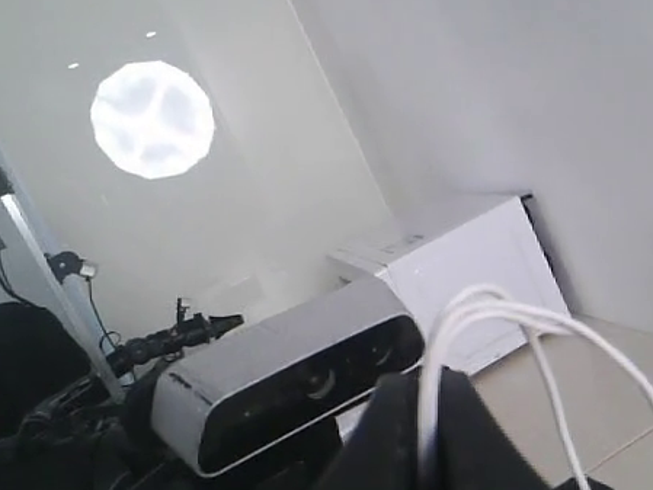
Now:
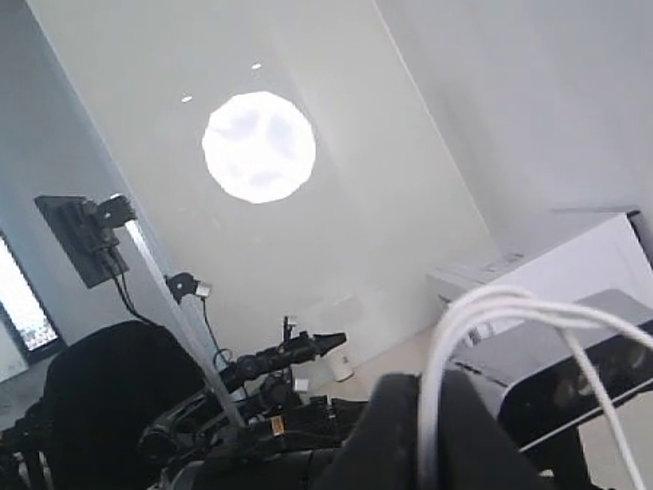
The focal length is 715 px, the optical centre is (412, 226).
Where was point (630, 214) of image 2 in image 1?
[523, 198]
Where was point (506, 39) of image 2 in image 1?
[409, 22]
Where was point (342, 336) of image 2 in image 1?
[239, 318]
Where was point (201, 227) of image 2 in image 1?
[88, 203]
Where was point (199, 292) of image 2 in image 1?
[84, 272]
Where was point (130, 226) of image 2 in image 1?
[6, 200]
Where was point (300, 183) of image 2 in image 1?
[197, 160]
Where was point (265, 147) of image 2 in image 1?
[159, 121]
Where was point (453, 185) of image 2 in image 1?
[355, 166]
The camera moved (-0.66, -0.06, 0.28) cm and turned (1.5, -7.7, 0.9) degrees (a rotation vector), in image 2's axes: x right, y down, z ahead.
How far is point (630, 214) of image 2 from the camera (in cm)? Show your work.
In image 1: (523, 198)
Lens distortion: small
Corrected for the turn = (523, 198) rotated by (-1.5, 7.7, -0.9) degrees = (624, 214)
Shift in x = 624 − 630 = -6 px, too small to triangulate
Depth by eye ≈ 130.0 cm
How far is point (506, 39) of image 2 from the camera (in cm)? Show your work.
In image 1: (409, 22)
Lens distortion: small
Corrected for the turn = (409, 22) rotated by (-1.5, 7.7, -0.9) degrees = (502, 40)
Shift in x = 502 − 506 = -4 px, too small to triangulate
Depth by eye ≈ 148.1 cm
